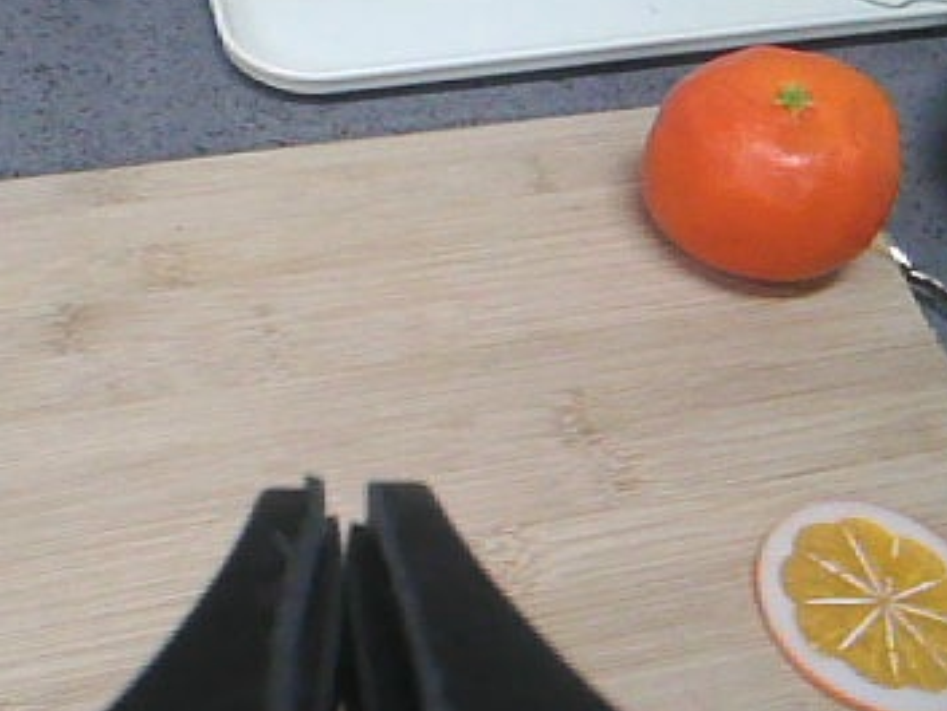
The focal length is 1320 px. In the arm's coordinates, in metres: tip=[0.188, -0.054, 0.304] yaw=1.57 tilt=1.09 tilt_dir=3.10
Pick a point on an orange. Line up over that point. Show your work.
Orange: at (773, 148)
Where the gripper would land: below the image
Offset right in the image ≈ 0.134 m
Offset up in the image ≈ 0.215 m
Image right, in the arm's axes = (cos(yaw), sin(yaw)) = (cos(1.57), sin(1.57)) = (0.001, 1.000)
Image up, in the arm's axes = (-sin(yaw), cos(yaw)) = (-1.000, 0.001)
Move = offset right * image right + offset up * image up = 0.134 * (0.001, 1.000) + 0.215 * (-1.000, 0.001) = (-0.215, 0.134) m
Target = tip + move = (0.188, -0.054) + (-0.215, 0.134) = (-0.027, 0.080) m
Distance to move = sqrt((-0.215)^2 + 0.134^2) = 0.253 m
Lined up already (within 0.02 m)? 0.253 >= 0.02, so no
